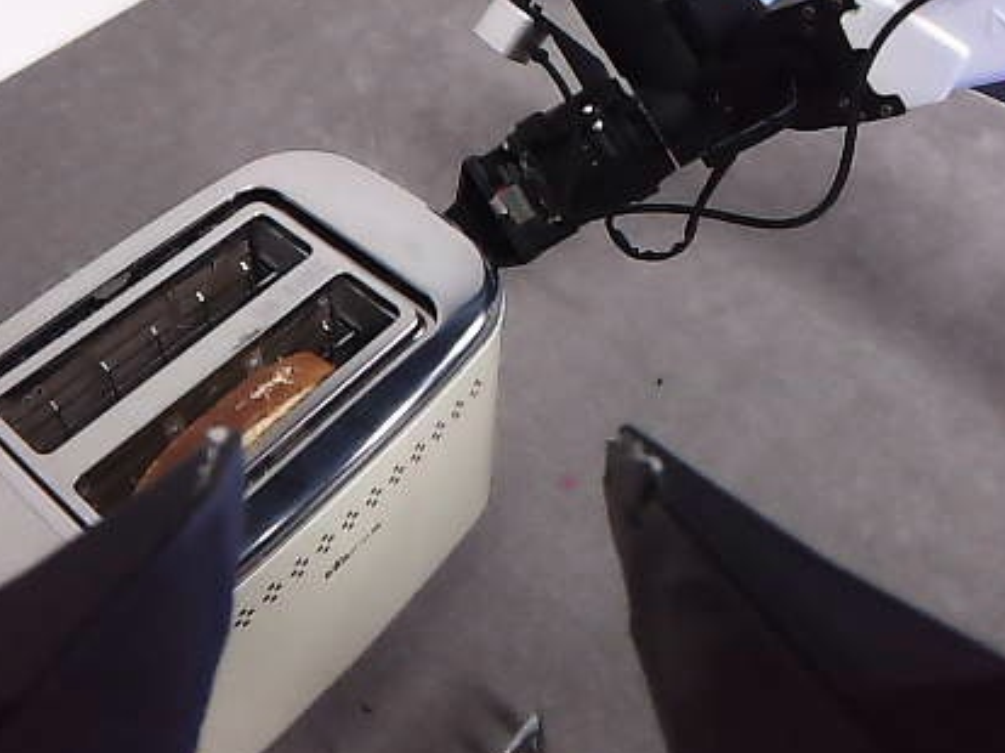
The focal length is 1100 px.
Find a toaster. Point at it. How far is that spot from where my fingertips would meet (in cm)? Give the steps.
Where the fingertips would meet: pixel (428, 467), depth ≈ 13.3 cm
Toaster: pixel (304, 253), depth ≈ 49.1 cm
Forward = object depth − fingertip depth = 49.1 − 13.3 = 35.8 cm
Right of the fingertips ≈ -5.5 cm
Down from the fingertips ≈ -2.3 cm
Straight-line distance = √(forward² + right² + down²) = √(35.8² + (-5.5)² + (-2.3)²) = 36.3 cm
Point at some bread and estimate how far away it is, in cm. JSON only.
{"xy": [273, 389], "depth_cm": 44.5}
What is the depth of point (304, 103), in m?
0.838
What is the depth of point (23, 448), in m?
0.420
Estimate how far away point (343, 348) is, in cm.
47.2
